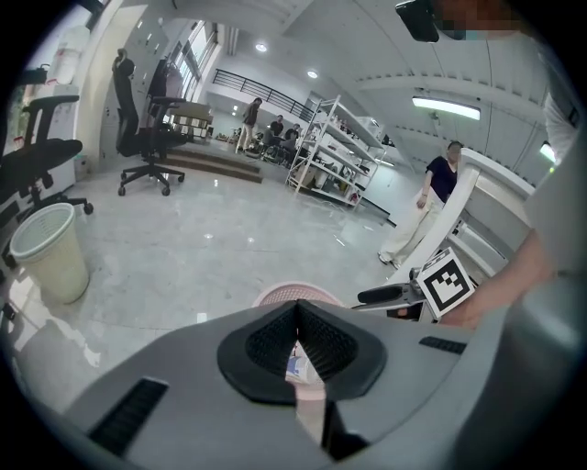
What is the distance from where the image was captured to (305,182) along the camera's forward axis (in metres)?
2.638

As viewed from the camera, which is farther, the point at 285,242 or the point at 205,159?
the point at 205,159

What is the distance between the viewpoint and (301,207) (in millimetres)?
1948

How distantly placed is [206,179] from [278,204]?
967 millimetres

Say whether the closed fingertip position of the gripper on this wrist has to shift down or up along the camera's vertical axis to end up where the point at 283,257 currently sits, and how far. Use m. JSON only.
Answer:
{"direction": "down", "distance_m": 0.097}

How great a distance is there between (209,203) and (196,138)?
2364 millimetres

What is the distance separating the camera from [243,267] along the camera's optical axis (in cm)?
66.5

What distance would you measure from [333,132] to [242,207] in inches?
101.10

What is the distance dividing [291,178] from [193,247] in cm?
273.4

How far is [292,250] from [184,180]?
143.2 cm

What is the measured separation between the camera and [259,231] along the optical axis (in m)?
0.999

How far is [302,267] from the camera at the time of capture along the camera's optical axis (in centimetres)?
84.6

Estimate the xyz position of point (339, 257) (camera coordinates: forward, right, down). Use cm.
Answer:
(114.4, 36.8, 20.4)

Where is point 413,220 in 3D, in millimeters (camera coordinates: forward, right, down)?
(1246, 1266, -140)

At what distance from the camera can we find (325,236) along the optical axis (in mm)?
1398

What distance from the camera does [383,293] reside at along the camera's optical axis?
243mm

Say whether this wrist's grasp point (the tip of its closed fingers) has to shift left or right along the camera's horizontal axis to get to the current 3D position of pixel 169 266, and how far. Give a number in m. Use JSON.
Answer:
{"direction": "left", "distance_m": 0.564}

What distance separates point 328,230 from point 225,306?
51.93 inches

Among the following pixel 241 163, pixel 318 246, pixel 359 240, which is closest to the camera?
pixel 318 246

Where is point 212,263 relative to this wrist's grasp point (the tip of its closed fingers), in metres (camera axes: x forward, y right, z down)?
(0.488, -0.411, 0.092)

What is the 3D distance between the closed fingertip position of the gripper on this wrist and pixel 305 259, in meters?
0.832

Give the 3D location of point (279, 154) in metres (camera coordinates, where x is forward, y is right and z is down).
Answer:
(3.230, -0.439, -2.005)

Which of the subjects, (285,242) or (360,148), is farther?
(360,148)

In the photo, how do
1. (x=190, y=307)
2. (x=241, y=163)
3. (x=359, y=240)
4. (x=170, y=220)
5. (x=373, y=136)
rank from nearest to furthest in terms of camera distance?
1. (x=190, y=307)
2. (x=170, y=220)
3. (x=359, y=240)
4. (x=241, y=163)
5. (x=373, y=136)

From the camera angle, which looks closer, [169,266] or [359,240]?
[169,266]

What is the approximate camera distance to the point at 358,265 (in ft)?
3.734

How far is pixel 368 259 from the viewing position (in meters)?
1.338
